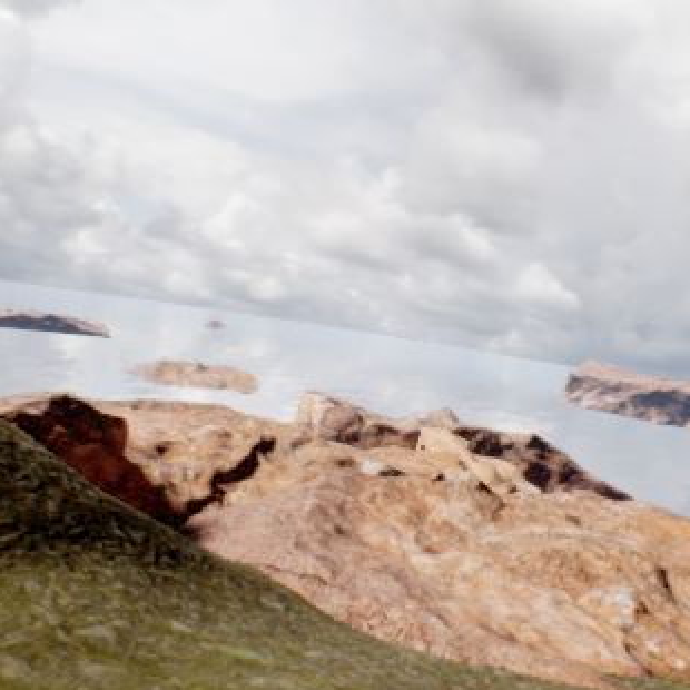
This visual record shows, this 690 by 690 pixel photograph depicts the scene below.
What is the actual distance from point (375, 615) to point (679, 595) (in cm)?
2261

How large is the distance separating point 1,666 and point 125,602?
5.81 meters

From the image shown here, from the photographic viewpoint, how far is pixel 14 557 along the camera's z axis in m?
22.5

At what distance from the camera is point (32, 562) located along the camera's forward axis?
74.5 feet

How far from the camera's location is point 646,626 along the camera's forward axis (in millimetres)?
37261

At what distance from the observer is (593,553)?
44559 millimetres

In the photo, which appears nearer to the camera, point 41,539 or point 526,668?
point 41,539

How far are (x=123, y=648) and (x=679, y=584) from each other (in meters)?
37.2

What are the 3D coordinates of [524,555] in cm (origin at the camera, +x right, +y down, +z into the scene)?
(1224, 1428, 4666)

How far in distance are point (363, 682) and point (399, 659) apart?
6.21 m

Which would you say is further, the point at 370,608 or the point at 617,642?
the point at 617,642

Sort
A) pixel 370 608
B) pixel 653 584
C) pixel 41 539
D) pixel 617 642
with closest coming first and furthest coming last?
pixel 41 539, pixel 370 608, pixel 617 642, pixel 653 584

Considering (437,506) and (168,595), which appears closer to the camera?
(168,595)

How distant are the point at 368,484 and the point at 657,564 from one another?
2308 centimetres

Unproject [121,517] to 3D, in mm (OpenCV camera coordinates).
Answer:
(-8460, 6821, 28924)

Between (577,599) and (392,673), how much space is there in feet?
63.5

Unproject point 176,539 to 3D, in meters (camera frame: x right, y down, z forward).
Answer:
(-7.07, 8.61, 32.12)

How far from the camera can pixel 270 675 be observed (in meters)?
20.6

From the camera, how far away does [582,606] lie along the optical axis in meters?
39.0

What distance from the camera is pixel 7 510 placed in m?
24.3

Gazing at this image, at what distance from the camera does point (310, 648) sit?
25.6 meters

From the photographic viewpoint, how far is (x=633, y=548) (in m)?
51.3

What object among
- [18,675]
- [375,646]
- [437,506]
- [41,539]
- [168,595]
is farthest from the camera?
[437,506]
